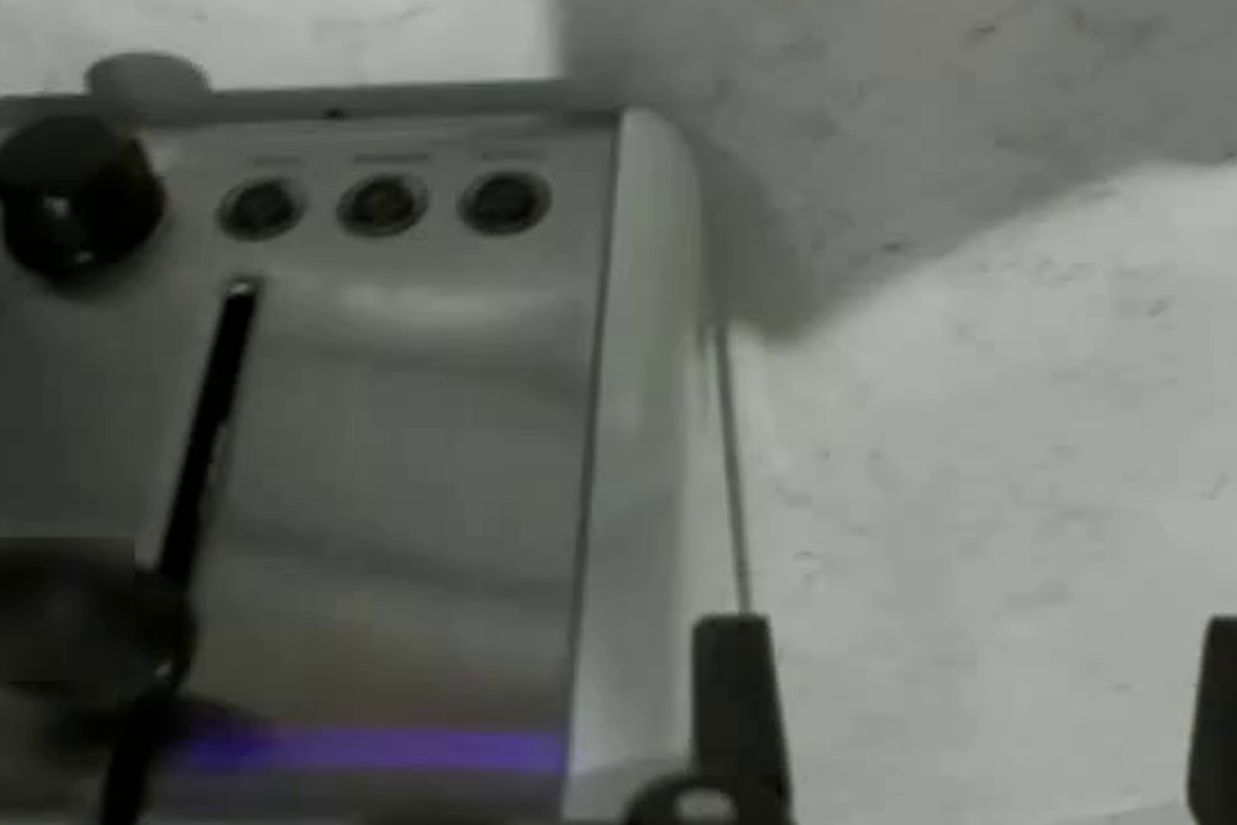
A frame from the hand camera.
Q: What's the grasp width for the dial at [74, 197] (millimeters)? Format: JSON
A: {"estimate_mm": 28}
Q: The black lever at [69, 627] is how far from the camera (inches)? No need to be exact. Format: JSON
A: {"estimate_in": 9}
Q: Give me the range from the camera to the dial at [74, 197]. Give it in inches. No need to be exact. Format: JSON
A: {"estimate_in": 11}
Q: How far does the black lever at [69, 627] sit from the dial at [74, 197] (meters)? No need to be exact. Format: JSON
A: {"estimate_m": 0.10}
